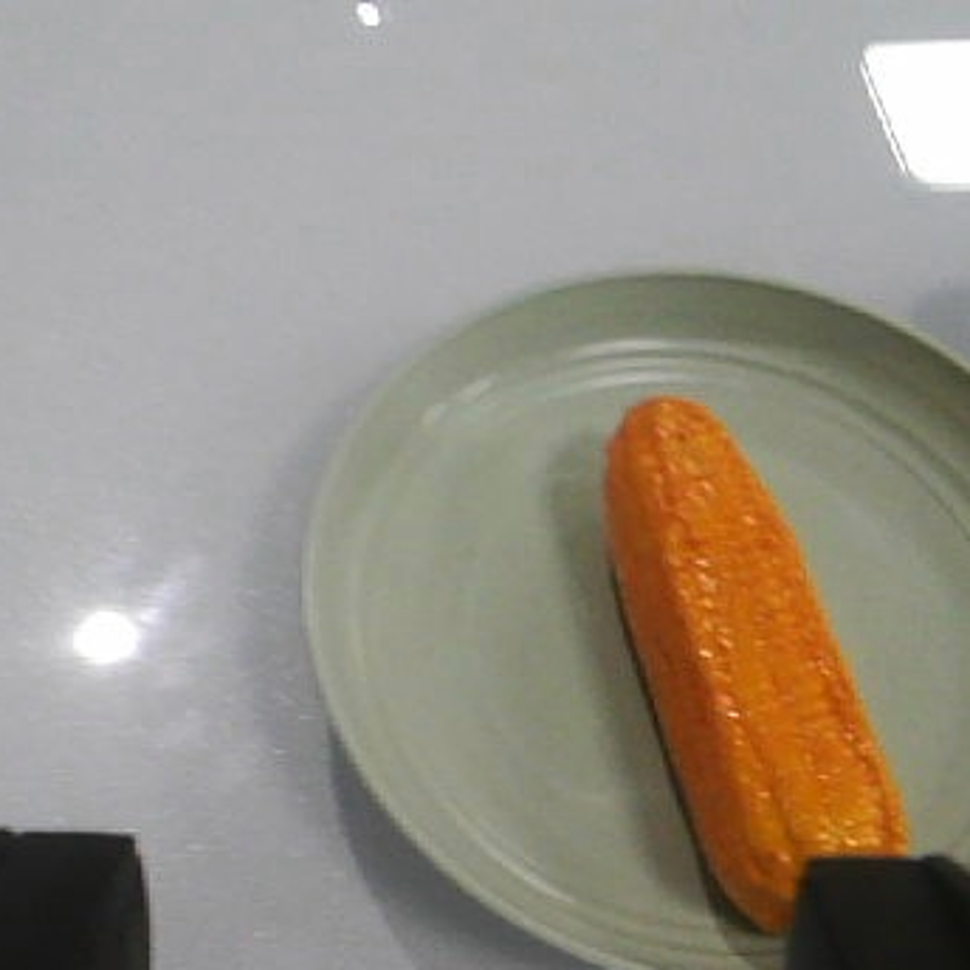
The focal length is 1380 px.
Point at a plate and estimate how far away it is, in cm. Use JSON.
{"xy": [475, 675], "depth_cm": 32.9}
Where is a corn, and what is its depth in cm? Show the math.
Position in the image: (776, 759)
Endpoints: (649, 691), (827, 620)
Apparent size = sqrt((827 - 649)^2 + (691 - 620)^2) = 192 px
Real size: about 4.2 cm
Depth = focal length * real size / apparent size = 1380 * 4.2 / 192 = 30.2 cm
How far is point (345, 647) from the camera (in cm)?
31.5
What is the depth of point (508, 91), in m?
0.45
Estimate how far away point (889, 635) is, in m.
0.35
